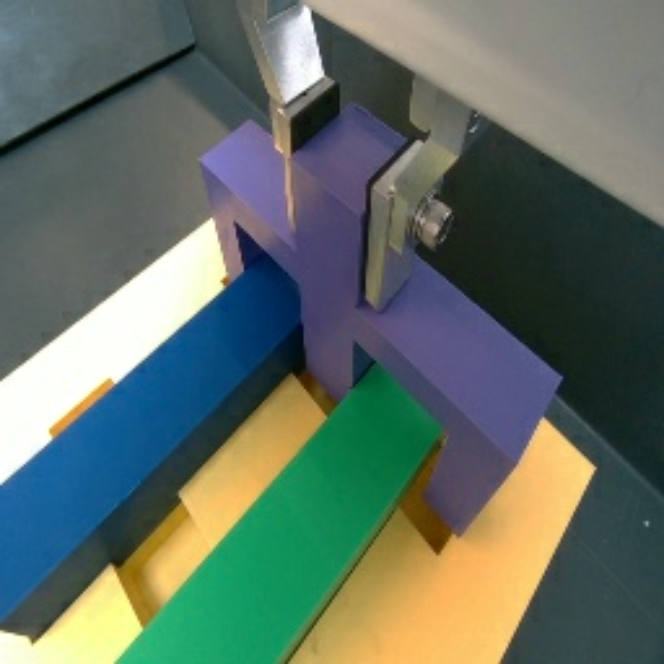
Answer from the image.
From where the picture was taken, point (652, 444) is about 9.3 inches away.
The distance from the camera to point (115, 556) is 6.6 inches.
The 3D distance between point (652, 444) and point (130, 164) comes to 16.4 inches.
The real-world distance between point (115, 556) and point (232, 361) is approximately 3.1 inches.
